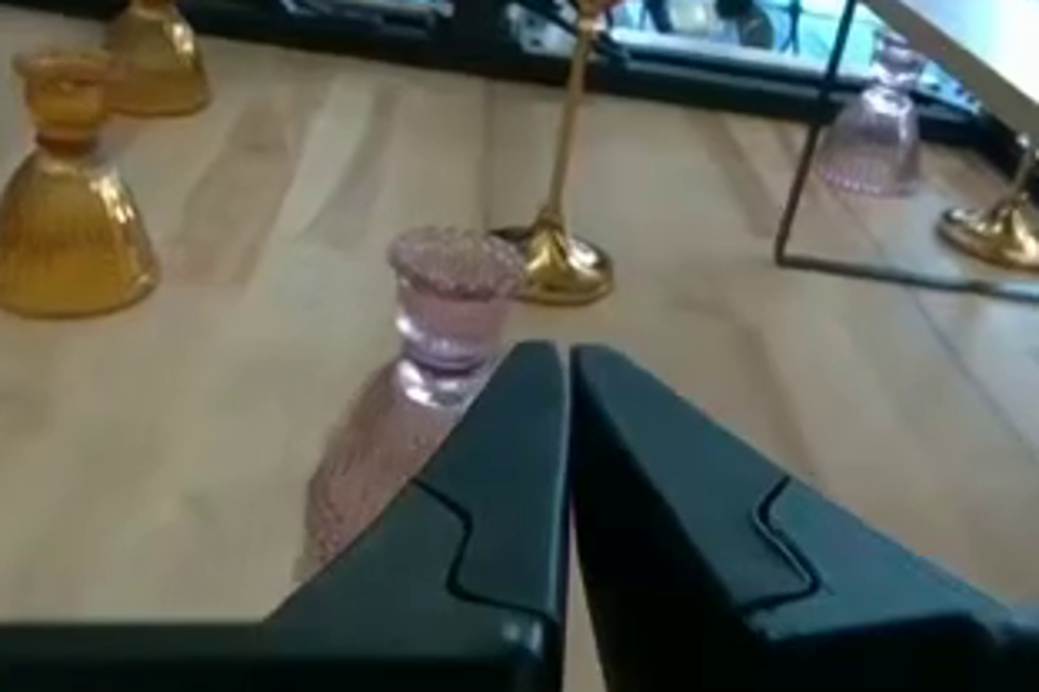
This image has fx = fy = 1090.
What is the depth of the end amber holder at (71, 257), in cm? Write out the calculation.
Physical span ≈ 9.9 cm
Edges: (66, 51), (66, 317)
Apparent span = 317 − 51 = 266 px
Distance = focal length × physical span ÷ apparent span = 1090 × 9.9 ÷ 266 = 40.6 cm
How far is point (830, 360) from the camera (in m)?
0.458
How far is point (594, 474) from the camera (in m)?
0.089
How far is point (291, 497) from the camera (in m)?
0.330
